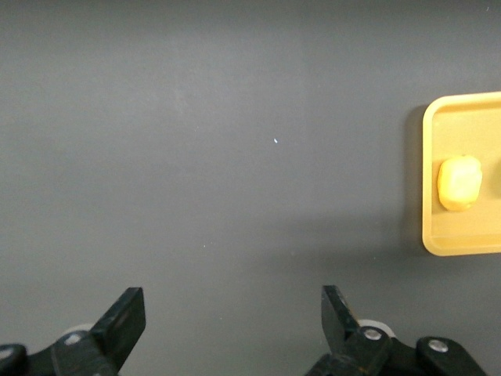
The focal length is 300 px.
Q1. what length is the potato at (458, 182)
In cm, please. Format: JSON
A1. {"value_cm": 9.0}

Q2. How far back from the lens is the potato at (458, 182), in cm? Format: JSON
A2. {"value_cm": 47.7}

